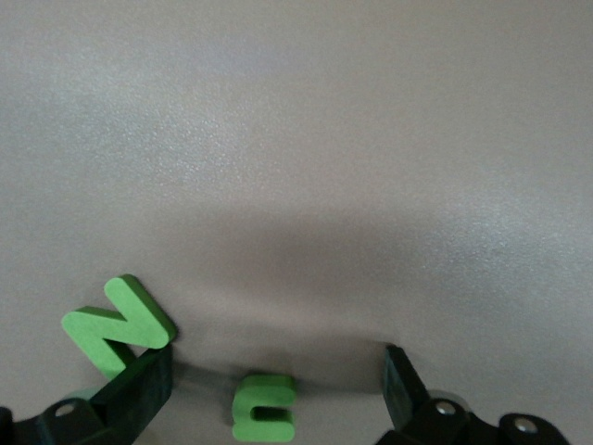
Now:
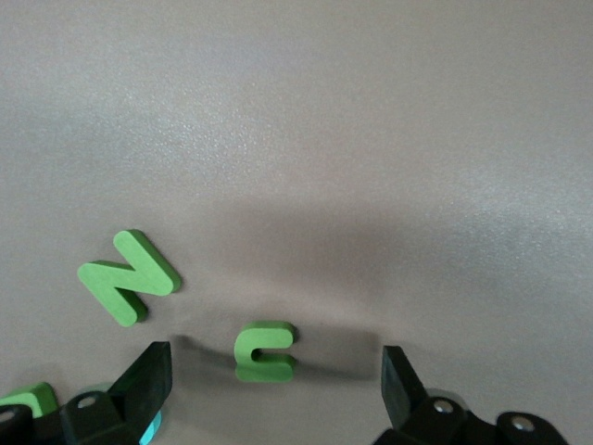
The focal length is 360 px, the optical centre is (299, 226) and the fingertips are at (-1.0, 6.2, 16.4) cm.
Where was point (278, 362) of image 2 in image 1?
[279, 420]
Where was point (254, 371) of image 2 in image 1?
[253, 430]
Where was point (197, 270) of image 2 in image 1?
[194, 316]
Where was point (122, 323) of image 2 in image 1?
[110, 377]
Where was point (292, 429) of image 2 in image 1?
out of view
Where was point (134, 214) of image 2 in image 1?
[127, 255]
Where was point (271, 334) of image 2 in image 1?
[273, 391]
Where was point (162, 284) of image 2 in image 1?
[156, 336]
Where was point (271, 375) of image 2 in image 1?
[272, 434]
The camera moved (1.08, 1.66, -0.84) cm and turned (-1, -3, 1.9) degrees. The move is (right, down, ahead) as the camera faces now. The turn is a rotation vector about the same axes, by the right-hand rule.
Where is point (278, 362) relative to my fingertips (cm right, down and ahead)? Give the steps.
In image 1: (279, 420)
Lens distortion: small
Without the rotation = (279, 420) rotated by (1, 3, -1.9) degrees = (304, 412)
Shift in y = 412 − 362 = 50 px
Pixels from centre = 412 − 226 = 186 px
Depth = (focal length × move down − pixels from centre × move ahead) ÷ shift = (360 × 1.66 − 186 × (-0.84)) ÷ 50 = (597.6 − (-156.24)) ÷ 50 = 753.84 ÷ 50 = 15.1 cm
Right of the camera = (x − centre x) × depth ÷ focal length = (278 − 299) × 15.1 ÷ 360 = -0.9 cm
Down from the camera = (y − centre y) × depth ÷ focal length = (362 − 226) × 15.1 ÷ 360 = 5.7 cm
Offset = (right, down, depth) − fingertips = (-0.9, 5.7, 15.1) − (-1.0, 6.2, 16.4) = (0.1, -0.5, -1.3) cm
Between the fingers? yes
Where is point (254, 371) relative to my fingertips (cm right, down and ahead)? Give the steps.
In image 1: (253, 430)
Lens distortion: small
Without the rotation = (253, 430) rotated by (1, 3, -1.9) degrees = (279, 422)
Shift in y = 422 − 371 = 51 px
Pixels from centre = 422 − 226 = 196 px
Depth = (focal length × move down − pixels from centre × move ahead) ÷ shift = (360 × 1.66 − 196 × (-0.84)) ÷ 51 = (597.6 − (-164.64)) ÷ 51 = 762.24 ÷ 51 = 14.9 cm
Right of the camera = (x − centre x) × depth ÷ focal length = (254 − 299) × 14.9 ÷ 360 = -1.9 cm
Down from the camera = (y − centre y) × depth ÷ focal length = (371 − 226) × 14.9 ÷ 360 = 6.0 cm
Offset = (right, down, depth) − fingertips = (-1.9, 6.0, 14.9) − (-1.0, 6.2, 16.4) = (-0.9, -0.2, -1.5) cm
Between the fingers? yes
